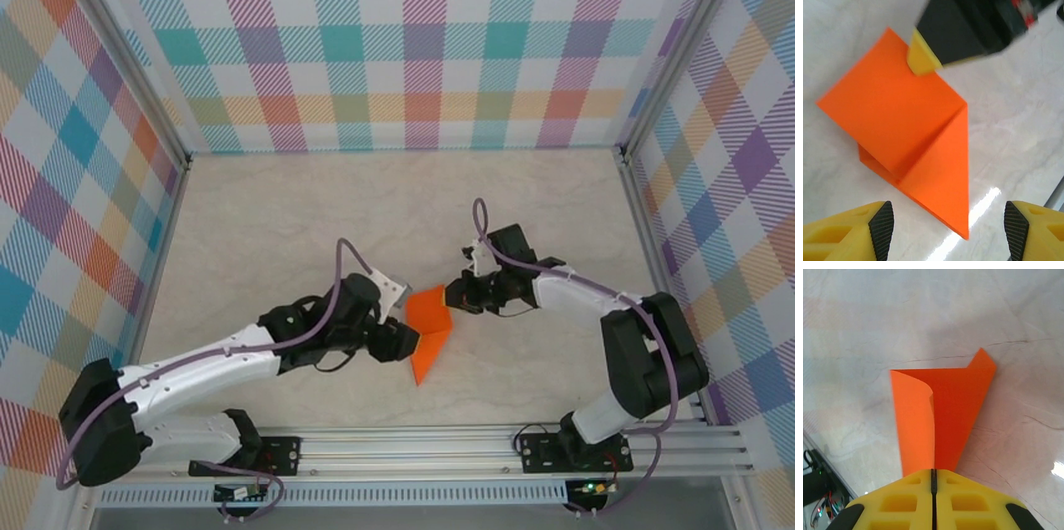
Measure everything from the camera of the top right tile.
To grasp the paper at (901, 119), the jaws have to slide left.
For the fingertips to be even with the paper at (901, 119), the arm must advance 4 inches.
